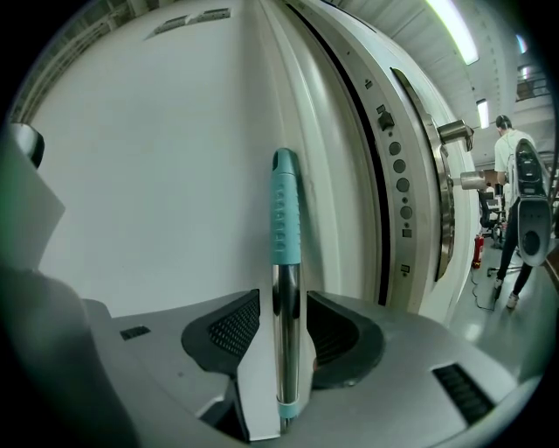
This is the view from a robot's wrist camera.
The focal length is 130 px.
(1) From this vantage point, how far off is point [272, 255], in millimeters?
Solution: Depth: 102 millimeters.
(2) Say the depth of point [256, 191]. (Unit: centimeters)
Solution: About 12.5 centimeters from the camera.
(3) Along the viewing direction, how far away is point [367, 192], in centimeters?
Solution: Point [367, 192] sits about 15.1 centimeters away.
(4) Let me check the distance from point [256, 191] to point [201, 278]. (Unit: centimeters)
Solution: It comes to 10.1 centimeters.
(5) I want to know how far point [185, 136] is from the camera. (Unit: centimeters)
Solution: 10.5 centimeters from the camera.
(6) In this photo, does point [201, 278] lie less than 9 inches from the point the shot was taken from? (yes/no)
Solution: yes
